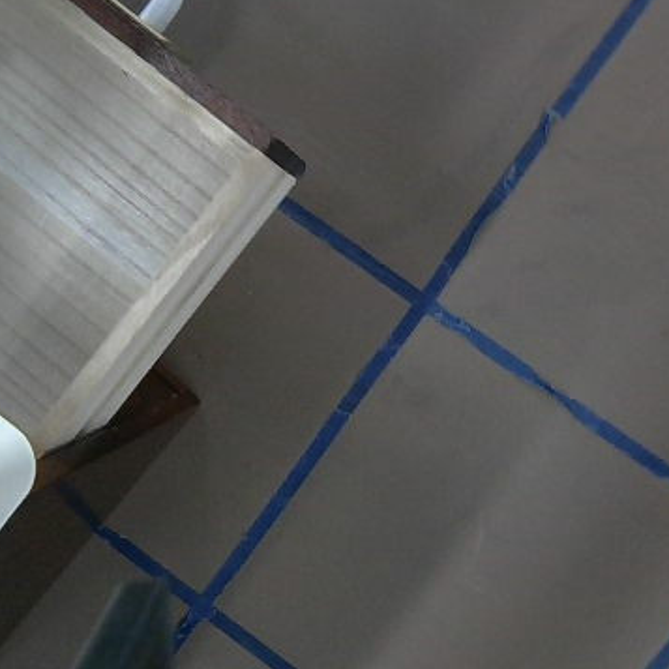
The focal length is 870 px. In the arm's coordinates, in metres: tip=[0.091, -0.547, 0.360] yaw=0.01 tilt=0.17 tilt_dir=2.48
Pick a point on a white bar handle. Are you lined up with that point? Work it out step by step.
White bar handle: at (162, 8)
Going straight down, the gripper lands at: (468, 383)
Error right in the image ≈ -0.129 m
Error up in the image ≈ 0.183 m
Image right, in the arm's axes = (cos(yaw), sin(yaw)) = (cos(0.01), sin(0.01)) = (1.000, 0.010)
Image up, in the arm's axes = (-sin(yaw), cos(yaw)) = (-0.010, 1.000)
Move = error right * image right + error up * image up = -0.129 * (1.000, 0.010) + 0.183 * (-0.010, 1.000) = (-0.131, 0.182) m
New position = tip + move = (0.091, -0.547) + (-0.131, 0.182) = (-0.040, -0.365) m
Length of the move = sqrt((-0.131)^2 + 0.182^2) = 0.224 m
Lined up (within 0.02 m)? 0.224 >= 0.02, so no
